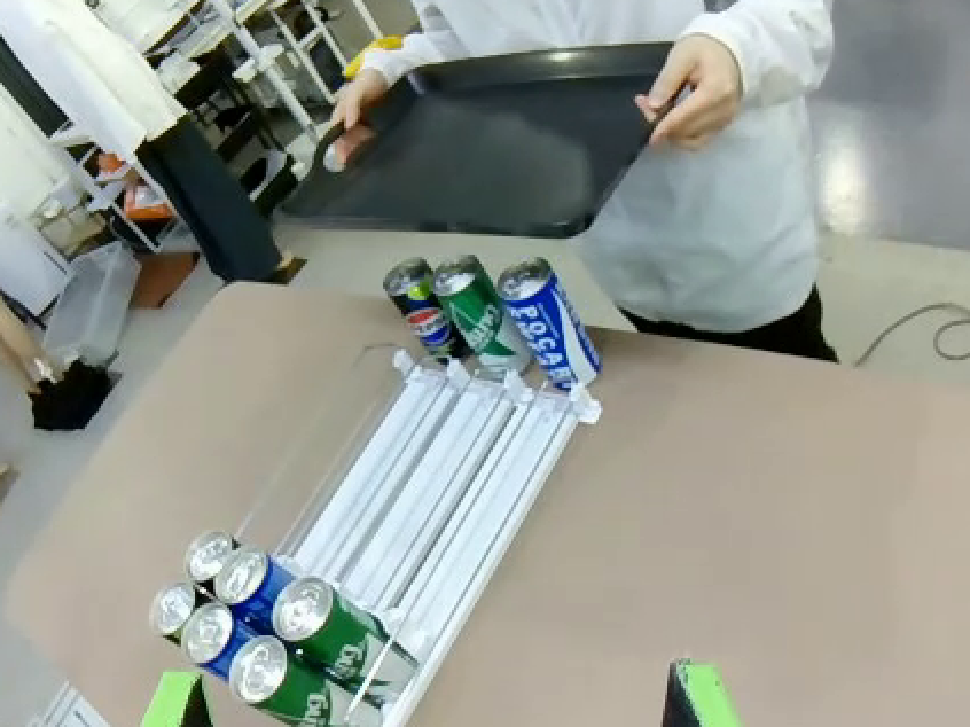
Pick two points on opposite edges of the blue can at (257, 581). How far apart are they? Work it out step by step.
Physical size ≈ 5.0 cm
Endpoints: (236, 613), (272, 559)
Size in the image = √((272 - 236)² + (613 - 559)²) = 65 px
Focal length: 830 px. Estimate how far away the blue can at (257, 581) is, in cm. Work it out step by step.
Depth = focal length · physical size / size in the image = 830 · 5.0 / 65 = 63.8 cm
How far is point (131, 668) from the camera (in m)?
0.830
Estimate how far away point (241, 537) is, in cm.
87.1
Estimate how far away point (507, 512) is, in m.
0.723
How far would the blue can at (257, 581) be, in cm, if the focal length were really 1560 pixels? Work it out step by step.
Depth = focal length · physical size / size in the image = 1560 · 5.0 / 65 = 120.0 cm
